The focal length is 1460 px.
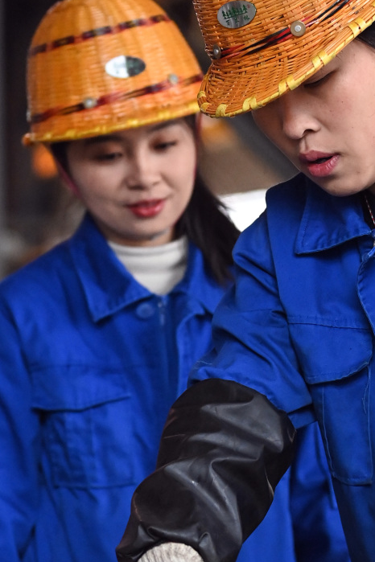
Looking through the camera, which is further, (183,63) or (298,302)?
(183,63)

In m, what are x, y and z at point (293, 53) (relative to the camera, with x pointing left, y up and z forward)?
(-0.11, 0.24, 1.54)

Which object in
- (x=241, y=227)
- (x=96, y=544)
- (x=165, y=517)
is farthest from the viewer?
(x=241, y=227)

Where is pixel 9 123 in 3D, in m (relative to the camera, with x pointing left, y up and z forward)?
(1.55, 1.37, 13.04)

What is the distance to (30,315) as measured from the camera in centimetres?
230

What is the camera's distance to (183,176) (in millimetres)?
2335

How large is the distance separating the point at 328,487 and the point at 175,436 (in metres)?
0.68

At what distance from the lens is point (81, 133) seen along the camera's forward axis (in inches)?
90.6

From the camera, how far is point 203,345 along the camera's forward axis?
227 centimetres

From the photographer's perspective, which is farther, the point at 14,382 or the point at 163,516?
the point at 14,382

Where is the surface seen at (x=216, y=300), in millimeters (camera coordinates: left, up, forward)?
(-45, -31, 2318)

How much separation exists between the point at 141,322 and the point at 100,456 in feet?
0.76

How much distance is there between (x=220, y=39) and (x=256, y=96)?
111mm

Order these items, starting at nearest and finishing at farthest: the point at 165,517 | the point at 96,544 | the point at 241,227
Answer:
1. the point at 165,517
2. the point at 96,544
3. the point at 241,227

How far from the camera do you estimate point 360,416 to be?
1.68 meters

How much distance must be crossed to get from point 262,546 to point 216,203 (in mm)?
576

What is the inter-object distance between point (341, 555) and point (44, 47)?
0.95 m

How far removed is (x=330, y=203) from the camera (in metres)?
1.76

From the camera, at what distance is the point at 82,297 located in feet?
7.66

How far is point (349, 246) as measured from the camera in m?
1.73

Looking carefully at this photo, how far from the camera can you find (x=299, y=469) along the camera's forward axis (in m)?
2.23

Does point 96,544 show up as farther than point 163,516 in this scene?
Yes

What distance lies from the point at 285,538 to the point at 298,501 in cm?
7
